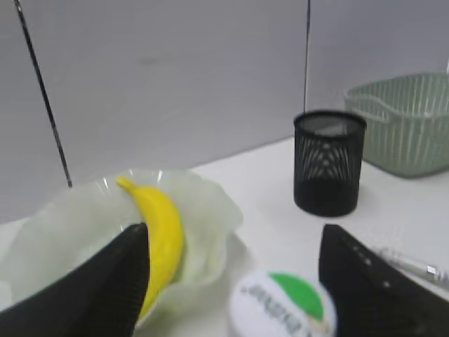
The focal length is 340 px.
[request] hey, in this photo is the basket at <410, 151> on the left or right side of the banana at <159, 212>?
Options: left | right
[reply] right
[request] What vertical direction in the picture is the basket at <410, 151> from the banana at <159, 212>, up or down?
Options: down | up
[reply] up
